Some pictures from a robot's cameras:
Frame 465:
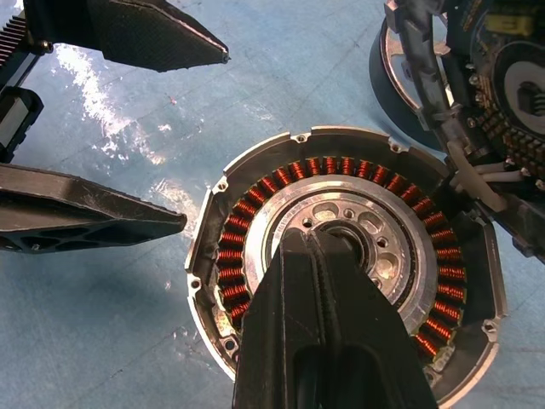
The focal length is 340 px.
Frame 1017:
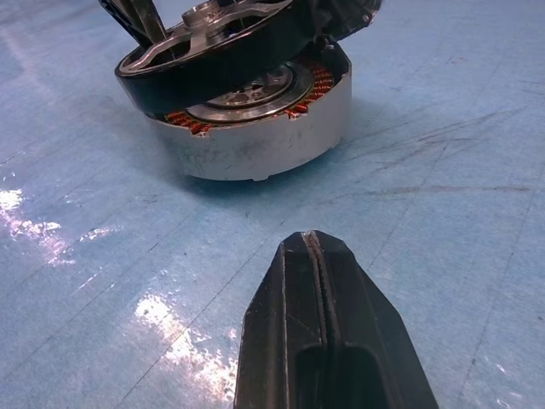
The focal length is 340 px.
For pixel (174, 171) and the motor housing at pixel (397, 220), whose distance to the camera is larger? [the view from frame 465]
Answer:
pixel (174, 171)
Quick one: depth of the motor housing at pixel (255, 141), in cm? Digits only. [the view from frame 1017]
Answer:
12.6
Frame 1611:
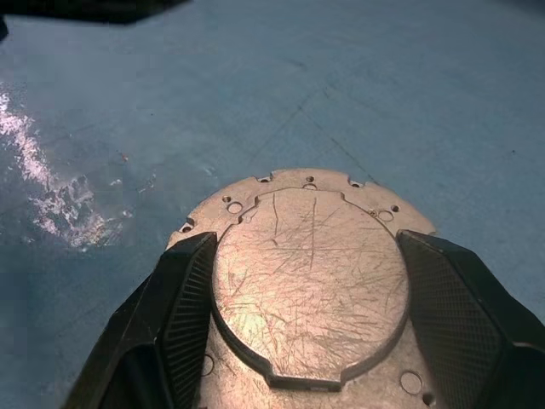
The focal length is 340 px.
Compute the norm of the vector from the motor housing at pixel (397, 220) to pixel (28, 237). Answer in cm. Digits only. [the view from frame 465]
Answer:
10.8
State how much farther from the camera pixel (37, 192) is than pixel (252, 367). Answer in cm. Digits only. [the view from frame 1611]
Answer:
8.8
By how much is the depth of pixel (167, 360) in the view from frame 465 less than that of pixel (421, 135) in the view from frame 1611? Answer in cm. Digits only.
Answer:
8.3
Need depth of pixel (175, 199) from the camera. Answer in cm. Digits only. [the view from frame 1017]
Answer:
14.9
